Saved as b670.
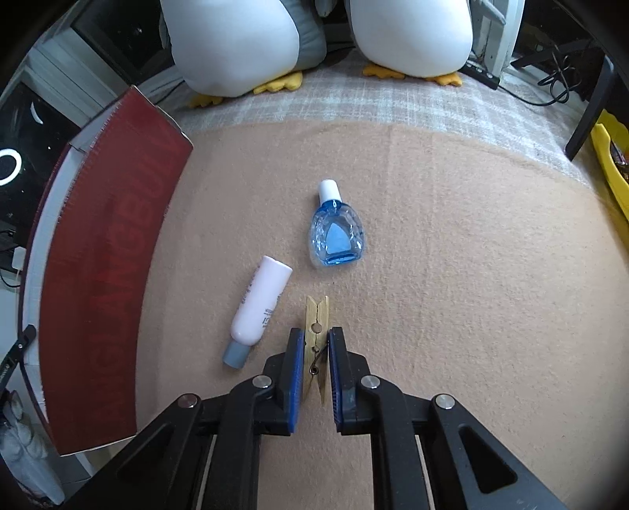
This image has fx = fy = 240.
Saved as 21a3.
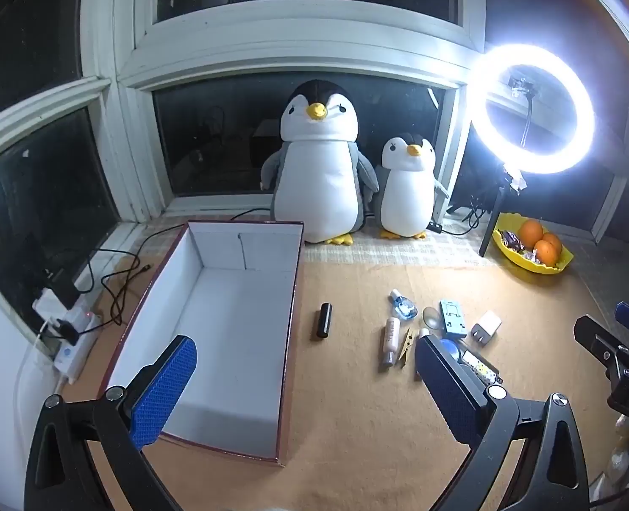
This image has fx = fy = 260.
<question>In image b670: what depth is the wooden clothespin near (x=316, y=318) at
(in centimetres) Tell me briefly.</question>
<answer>12.3 cm.</answer>
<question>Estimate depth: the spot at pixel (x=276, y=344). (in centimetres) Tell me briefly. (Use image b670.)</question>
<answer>Looks like 14.4 cm.</answer>
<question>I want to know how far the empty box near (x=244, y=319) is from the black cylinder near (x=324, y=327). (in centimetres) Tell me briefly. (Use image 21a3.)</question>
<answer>Looks like 11.9 cm.</answer>
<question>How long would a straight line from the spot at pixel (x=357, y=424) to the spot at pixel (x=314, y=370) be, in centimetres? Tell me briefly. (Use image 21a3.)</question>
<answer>approx 9.1 cm</answer>
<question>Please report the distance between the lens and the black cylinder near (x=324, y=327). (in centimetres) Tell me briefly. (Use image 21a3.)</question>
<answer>About 35.1 cm.</answer>
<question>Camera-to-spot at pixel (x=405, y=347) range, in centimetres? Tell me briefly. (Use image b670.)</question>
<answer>It's roughly 12.6 cm from the lens.</answer>
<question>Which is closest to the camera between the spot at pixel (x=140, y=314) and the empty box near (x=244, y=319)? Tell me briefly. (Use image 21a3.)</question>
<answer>The spot at pixel (x=140, y=314), by the look of it.</answer>
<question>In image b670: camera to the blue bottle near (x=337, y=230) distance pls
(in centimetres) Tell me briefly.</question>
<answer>Approximately 14.2 cm.</answer>
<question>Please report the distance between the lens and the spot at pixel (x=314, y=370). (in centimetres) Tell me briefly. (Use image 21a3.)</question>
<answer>It's roughly 31.4 cm from the lens.</answer>
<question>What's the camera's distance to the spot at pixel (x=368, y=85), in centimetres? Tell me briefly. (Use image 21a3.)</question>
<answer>The camera is 43.6 cm from the spot at pixel (x=368, y=85).</answer>
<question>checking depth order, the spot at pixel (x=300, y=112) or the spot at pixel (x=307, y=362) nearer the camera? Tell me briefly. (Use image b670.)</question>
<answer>Pretty sure it's the spot at pixel (x=307, y=362).</answer>
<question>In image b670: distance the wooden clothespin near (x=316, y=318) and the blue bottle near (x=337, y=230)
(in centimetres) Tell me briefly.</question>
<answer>~5.3 cm</answer>
